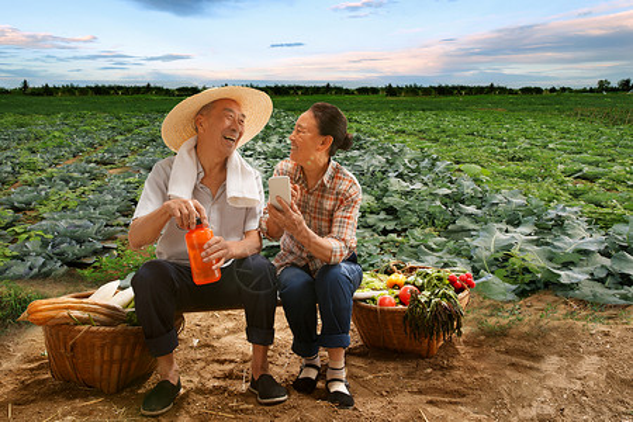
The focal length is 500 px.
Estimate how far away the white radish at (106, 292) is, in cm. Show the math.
Edge pixels: (95, 301), (119, 280)
Real size ≈ 17.9 cm
Size in pixels = √((119 - 95)² + (301 - 280)²) = 32 px
Distance = focal length · real size / size in pixels = 500 · 17.9 / 32 = 279.7 cm
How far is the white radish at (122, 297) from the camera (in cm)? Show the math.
Edge pixels: (112, 305), (131, 287)
Real size ≈ 14.4 cm
Size in pixels = √((131 - 112)² + (305 - 287)²) = 26 px
Distance = focal length · real size / size in pixels = 500 · 14.4 / 26 = 276.9 cm
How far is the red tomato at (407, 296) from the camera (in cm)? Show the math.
Edge pixels: (413, 285), (401, 304)
Real size ≈ 11.8 cm
Size in pixels = √((413 - 401)² + (304 - 285)²) = 22 px
Distance = focal length · real size / size in pixels = 500 · 11.8 / 22 = 268.2 cm
